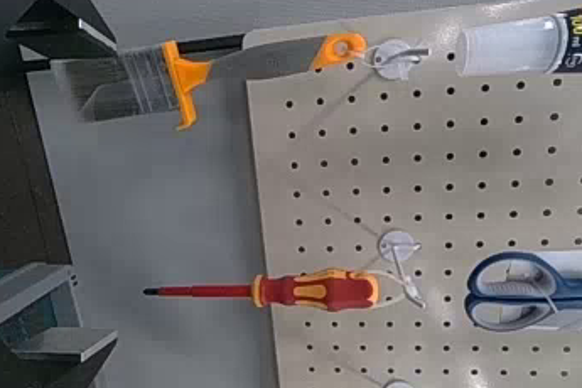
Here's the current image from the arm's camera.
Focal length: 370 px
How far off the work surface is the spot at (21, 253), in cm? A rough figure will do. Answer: Measured up from the work surface, the spot at (21, 253) is at 5 centimetres.
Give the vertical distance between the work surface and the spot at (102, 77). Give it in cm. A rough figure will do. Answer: Measured up from the work surface, the spot at (102, 77) is at 11 centimetres.
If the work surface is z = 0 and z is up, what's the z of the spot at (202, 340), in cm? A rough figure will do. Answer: The spot at (202, 340) is 0 centimetres above the work surface.
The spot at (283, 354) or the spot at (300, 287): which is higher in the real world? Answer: Of the spot at (283, 354) and the spot at (300, 287), the spot at (300, 287) is higher.
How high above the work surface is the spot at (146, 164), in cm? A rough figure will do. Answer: Measured up from the work surface, the spot at (146, 164) is at 0 centimetres.
